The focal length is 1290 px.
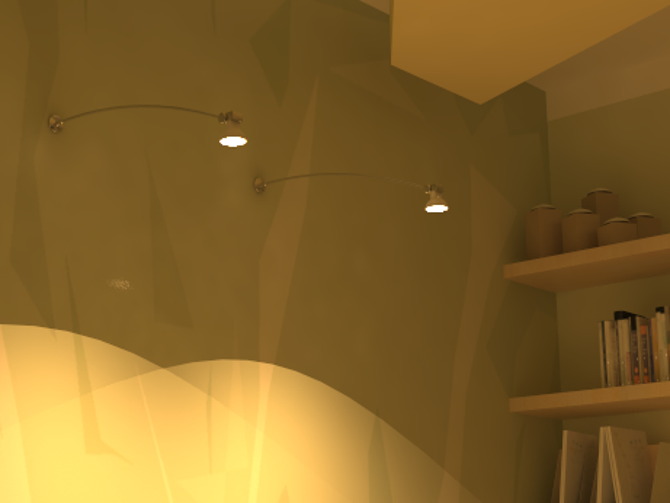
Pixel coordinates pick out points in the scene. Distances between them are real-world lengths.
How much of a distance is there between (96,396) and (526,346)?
1.71 meters

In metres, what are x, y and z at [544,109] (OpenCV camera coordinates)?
(0.67, -0.45, 4.26)

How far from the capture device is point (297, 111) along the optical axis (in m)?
3.27

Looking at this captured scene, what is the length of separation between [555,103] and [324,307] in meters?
1.40

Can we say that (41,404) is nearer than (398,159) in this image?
Yes

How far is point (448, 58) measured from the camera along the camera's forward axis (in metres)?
3.34

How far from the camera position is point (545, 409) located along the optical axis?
3755 mm

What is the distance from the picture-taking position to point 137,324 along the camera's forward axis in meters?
2.72

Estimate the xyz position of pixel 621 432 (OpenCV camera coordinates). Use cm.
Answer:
(80, 51, 369)

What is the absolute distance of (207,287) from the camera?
2.91 meters

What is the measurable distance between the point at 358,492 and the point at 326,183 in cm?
78

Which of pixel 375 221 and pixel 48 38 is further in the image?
pixel 375 221

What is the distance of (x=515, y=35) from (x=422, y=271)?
2.33 ft

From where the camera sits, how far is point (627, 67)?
4.11 meters

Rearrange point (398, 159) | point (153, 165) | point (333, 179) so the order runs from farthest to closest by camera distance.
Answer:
point (398, 159) → point (333, 179) → point (153, 165)

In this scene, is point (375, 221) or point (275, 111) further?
point (375, 221)

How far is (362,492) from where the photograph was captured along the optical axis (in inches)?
127

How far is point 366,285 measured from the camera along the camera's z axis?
337cm

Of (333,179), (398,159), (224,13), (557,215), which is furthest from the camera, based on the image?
(557,215)

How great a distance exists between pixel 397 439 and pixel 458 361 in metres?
0.38

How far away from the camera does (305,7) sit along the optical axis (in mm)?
3372

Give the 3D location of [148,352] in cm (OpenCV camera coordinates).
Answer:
(-40, 22, 273)

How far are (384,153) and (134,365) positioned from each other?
3.69 ft
